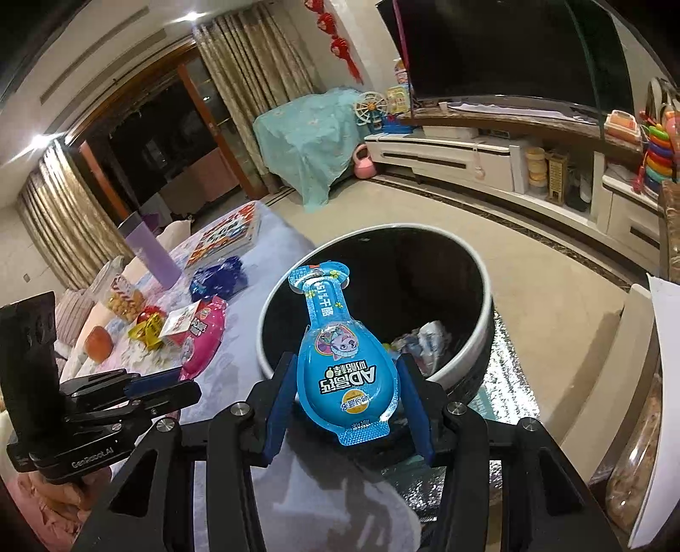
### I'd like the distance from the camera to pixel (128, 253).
It's roughly 80.6 in from the lens.

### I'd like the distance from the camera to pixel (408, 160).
It's roughly 55.0 in from the lens.

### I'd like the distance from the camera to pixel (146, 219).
It's roughly 103.7 in from the lens.

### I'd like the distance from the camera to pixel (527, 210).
It's roughly 34.8 in from the lens.

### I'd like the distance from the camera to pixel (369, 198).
It's roughly 62.9 in from the lens.

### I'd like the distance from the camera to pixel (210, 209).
It's roughly 130.7 in from the lens.

